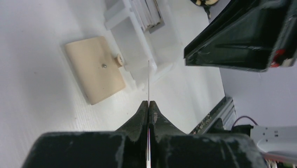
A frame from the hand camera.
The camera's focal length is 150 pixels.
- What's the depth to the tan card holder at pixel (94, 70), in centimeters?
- 25.3 cm.
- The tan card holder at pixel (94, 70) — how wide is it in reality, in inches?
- 3.3 in.
